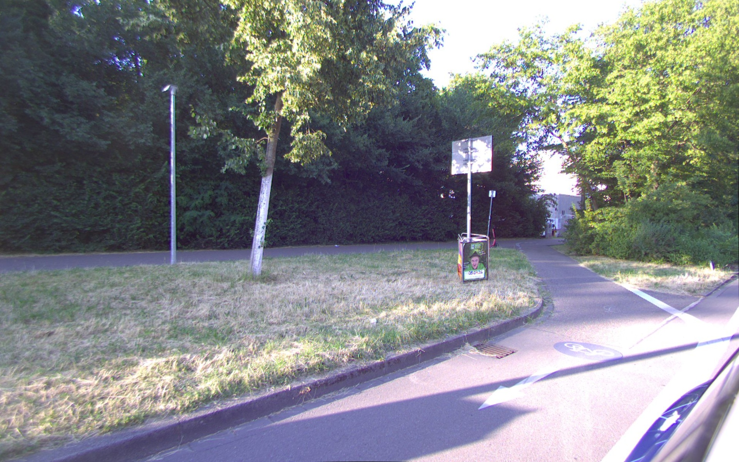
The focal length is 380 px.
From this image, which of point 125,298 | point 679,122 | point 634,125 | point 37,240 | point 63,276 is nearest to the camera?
point 125,298

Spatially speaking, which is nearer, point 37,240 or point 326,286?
point 326,286

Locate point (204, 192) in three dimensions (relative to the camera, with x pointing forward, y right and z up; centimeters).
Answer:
(1489, -626, 129)

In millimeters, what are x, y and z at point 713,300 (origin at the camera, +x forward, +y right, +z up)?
(7653, 6979, -1430)

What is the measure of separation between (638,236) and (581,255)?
268 centimetres

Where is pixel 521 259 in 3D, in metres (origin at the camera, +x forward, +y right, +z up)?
(13.66, 5.61, -1.14)

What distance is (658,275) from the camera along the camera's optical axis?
1062 cm

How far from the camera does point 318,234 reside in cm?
1890

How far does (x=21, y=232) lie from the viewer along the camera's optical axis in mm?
12004

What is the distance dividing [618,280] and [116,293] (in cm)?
1095

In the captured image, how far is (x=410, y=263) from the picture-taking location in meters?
11.5

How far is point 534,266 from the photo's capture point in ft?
37.6

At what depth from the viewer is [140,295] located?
5.96 m

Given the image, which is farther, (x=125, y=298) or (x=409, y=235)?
(x=409, y=235)

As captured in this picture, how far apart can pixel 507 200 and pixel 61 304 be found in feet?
97.0

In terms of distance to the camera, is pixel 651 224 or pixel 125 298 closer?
pixel 125 298

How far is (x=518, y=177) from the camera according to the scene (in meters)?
28.4

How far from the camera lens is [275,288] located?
6963mm

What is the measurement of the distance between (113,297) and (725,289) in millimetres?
12695

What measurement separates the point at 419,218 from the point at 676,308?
51.9ft

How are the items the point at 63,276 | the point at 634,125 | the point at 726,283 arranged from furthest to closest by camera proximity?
the point at 634,125 → the point at 726,283 → the point at 63,276

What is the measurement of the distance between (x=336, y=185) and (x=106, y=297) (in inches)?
554

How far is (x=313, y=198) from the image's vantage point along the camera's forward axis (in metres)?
18.5
